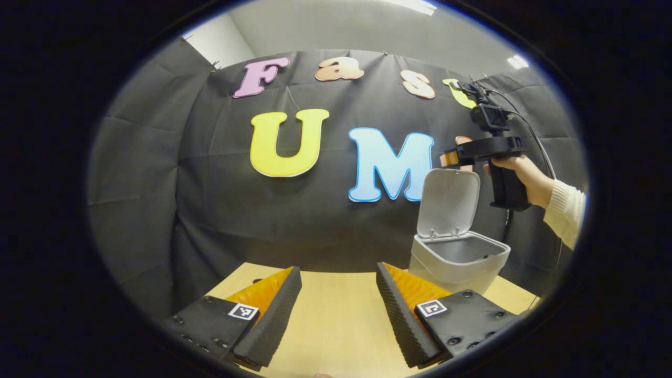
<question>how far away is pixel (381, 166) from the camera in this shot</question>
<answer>~67.0 centimeters</answer>
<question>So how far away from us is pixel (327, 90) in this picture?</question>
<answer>~69.9 centimeters</answer>
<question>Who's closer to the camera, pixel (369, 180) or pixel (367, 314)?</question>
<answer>Pixel (367, 314)</answer>
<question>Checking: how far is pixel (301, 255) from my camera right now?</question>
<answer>~66.9 centimeters</answer>
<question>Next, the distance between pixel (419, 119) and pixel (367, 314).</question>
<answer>~98.3 centimeters</answer>
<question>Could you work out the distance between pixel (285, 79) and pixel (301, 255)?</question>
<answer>~102.6 centimeters</answer>
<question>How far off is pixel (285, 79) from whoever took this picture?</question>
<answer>~69.2 centimeters</answer>
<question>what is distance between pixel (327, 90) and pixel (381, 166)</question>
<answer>~52.3 centimeters</answer>
